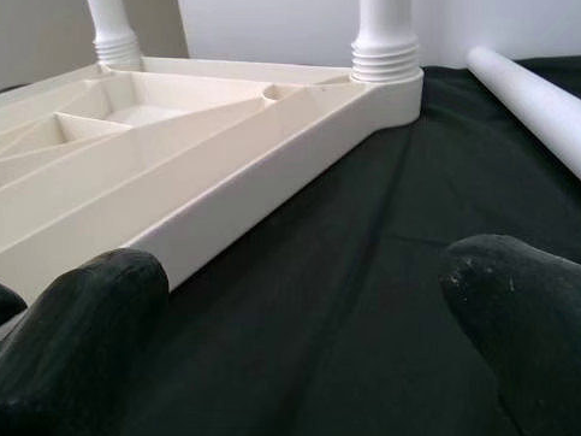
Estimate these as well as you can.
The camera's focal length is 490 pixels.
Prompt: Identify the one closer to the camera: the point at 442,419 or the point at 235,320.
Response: the point at 442,419

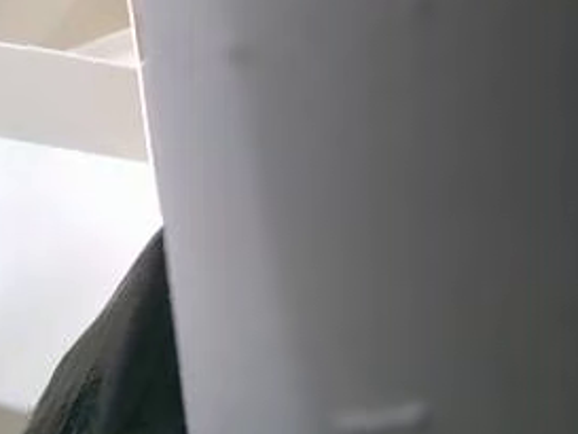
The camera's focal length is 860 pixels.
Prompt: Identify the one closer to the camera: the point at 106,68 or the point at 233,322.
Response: the point at 233,322

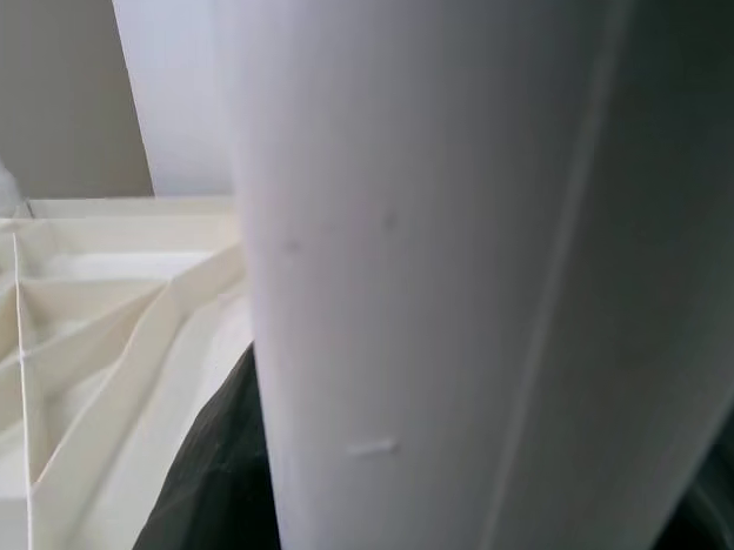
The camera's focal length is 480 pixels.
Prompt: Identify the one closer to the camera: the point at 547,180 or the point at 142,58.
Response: the point at 547,180

